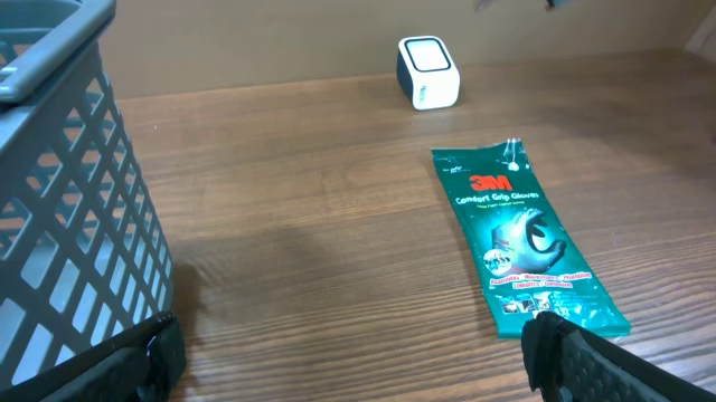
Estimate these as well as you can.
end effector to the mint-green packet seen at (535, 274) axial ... 25 centimeters.
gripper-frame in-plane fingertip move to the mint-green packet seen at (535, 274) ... 19 centimeters to the right and 17 centimeters down.
